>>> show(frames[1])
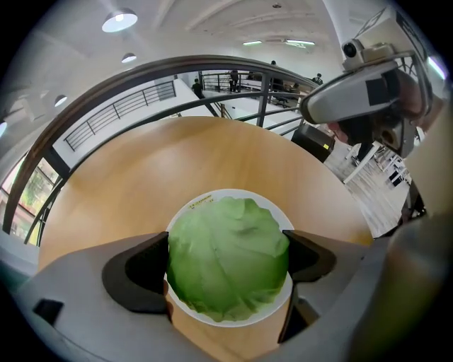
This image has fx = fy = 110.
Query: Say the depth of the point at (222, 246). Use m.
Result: Its depth is about 0.070 metres.
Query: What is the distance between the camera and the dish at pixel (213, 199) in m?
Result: The dish at pixel (213, 199) sits about 0.142 metres away.
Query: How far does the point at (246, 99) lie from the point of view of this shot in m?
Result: Close to 3.463 metres.
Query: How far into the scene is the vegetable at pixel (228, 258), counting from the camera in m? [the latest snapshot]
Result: 0.064 metres or so.
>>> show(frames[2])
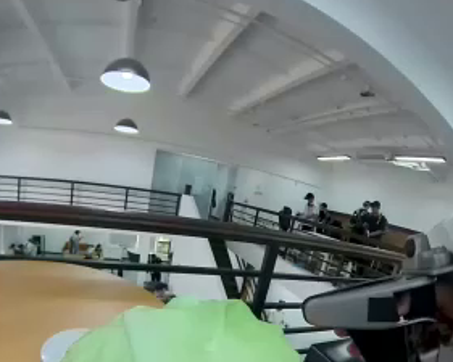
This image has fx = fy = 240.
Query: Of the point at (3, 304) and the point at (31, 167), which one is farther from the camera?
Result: The point at (31, 167) is farther.
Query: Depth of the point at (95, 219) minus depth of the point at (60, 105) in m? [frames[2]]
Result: Something like -4.749 metres.
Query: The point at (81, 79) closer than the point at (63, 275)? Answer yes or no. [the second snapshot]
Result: no
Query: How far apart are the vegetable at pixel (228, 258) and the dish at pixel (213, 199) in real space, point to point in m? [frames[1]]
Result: ~0.086 metres
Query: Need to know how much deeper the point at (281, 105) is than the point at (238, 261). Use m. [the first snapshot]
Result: I'd say 2.547 metres.
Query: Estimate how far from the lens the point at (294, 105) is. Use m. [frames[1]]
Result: About 2.347 metres.
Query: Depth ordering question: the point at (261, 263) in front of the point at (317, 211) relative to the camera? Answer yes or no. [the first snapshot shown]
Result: yes
